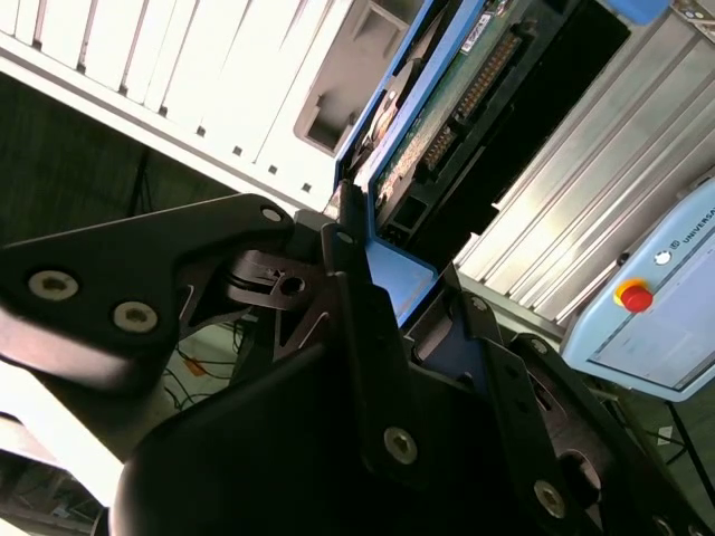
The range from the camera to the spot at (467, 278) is 0.530m.
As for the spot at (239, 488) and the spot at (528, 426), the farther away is the spot at (528, 426).
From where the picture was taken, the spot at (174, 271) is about 0.083m away.
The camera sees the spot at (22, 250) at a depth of 0.072m.
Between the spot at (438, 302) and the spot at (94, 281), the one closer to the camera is the spot at (94, 281).
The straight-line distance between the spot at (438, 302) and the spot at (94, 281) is 0.096m.
